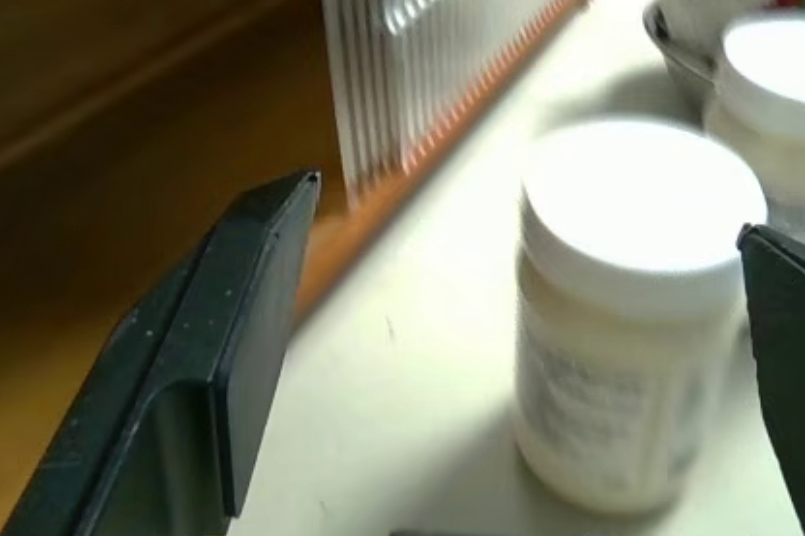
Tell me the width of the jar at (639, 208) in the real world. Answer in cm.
5.0
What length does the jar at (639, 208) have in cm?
10.1
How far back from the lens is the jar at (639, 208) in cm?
16.7
